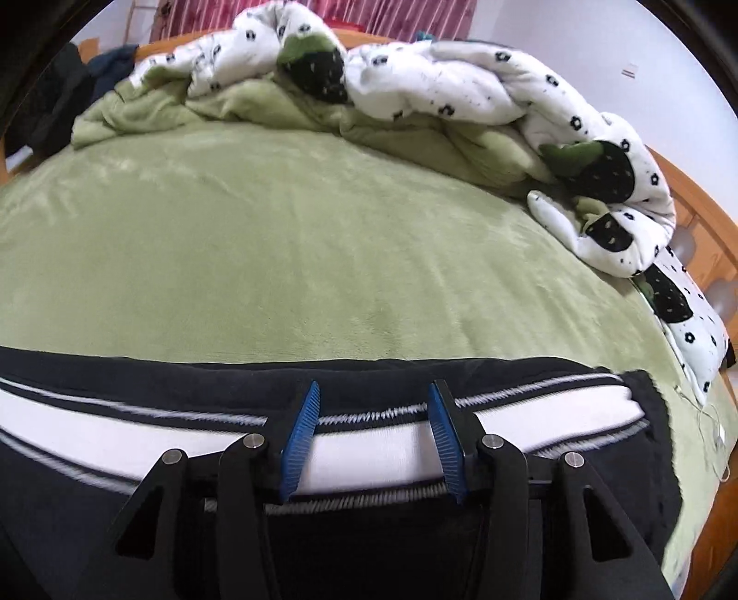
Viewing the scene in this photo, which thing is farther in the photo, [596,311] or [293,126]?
[293,126]

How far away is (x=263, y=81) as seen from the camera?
1.254ft

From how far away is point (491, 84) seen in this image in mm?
311

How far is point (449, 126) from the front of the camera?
40.2 centimetres

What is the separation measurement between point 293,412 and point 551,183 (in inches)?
22.02

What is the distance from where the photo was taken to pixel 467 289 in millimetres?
238

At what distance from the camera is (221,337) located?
15.4 centimetres

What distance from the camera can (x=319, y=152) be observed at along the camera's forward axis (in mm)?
374

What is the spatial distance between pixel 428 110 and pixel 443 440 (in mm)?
446

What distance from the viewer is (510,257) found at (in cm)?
30.0

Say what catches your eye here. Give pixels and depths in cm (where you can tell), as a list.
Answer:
- rumpled white-and-green quilt (415, 102): 33.8 cm
- pants (115, 423)

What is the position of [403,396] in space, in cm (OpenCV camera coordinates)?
(1.3, 3.7, 12.4)

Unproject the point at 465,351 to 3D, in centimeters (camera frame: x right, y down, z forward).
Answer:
(6.4, 2.6, 19.1)

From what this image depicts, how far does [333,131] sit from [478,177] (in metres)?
0.279

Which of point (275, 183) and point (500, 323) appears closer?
point (500, 323)

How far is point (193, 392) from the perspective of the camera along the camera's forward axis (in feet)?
0.373

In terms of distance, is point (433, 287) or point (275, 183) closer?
point (433, 287)

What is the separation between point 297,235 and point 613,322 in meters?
0.404
